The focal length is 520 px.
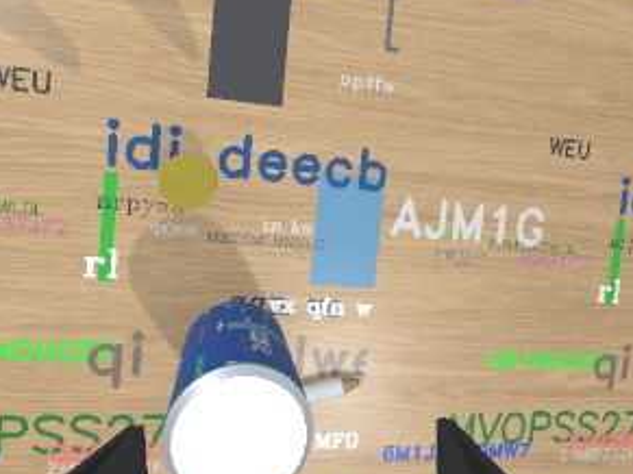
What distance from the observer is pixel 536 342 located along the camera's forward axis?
38.8 centimetres

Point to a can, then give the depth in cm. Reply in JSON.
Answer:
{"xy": [236, 409], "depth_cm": 22.8}

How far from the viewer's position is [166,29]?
1.042 feet

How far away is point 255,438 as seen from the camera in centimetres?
23.1

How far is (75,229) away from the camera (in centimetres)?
32.3

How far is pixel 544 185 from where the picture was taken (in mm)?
374

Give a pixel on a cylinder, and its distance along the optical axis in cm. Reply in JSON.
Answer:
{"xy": [188, 181], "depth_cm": 29.5}

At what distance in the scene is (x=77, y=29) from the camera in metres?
0.31

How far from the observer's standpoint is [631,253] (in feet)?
1.29

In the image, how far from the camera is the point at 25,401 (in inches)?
13.03

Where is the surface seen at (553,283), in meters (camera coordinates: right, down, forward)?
(0.181, 0.036, 0.385)
